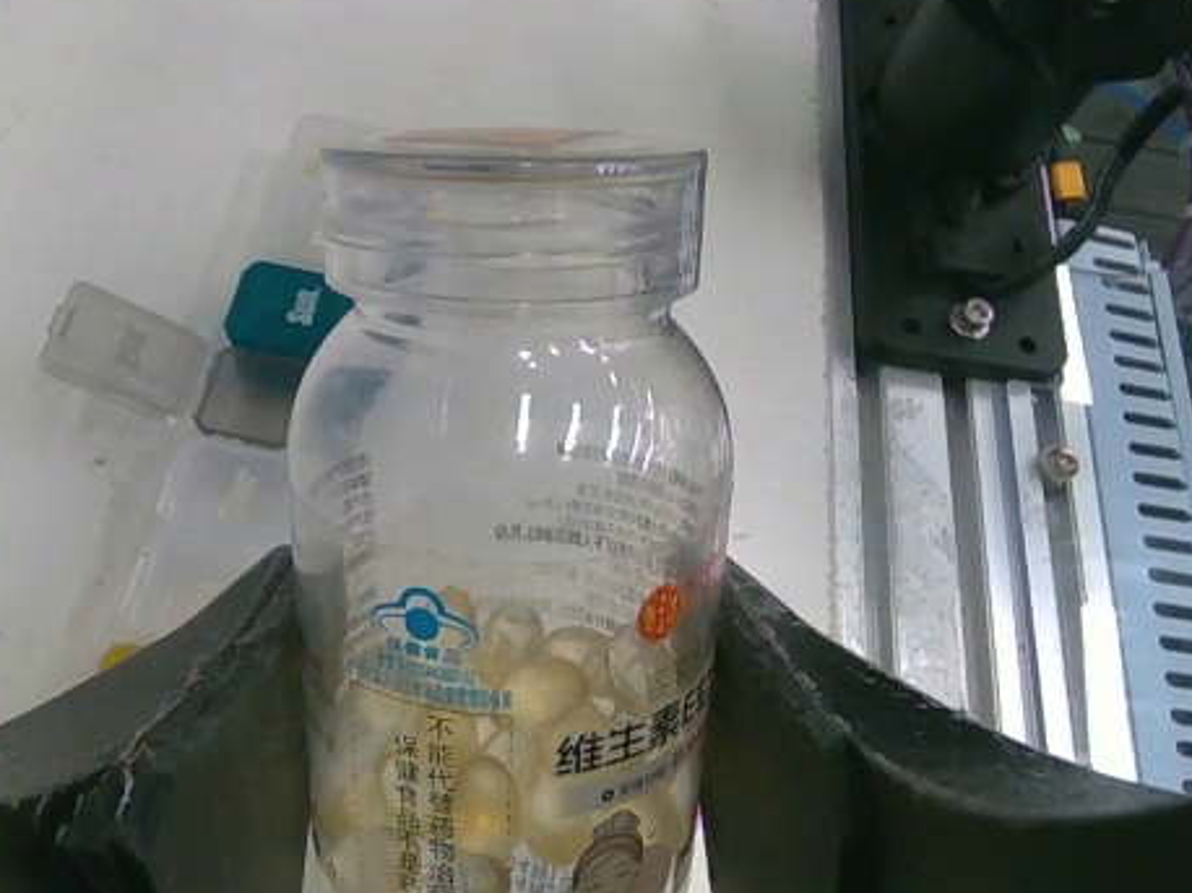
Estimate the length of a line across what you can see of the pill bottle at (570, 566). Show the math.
True size ≈ 4.7 cm
Edges: (298, 566), (722, 566)
Size in the image = 722 - 298 = 424 px
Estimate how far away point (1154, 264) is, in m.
0.369
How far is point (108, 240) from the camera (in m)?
0.319
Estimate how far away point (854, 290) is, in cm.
34.1
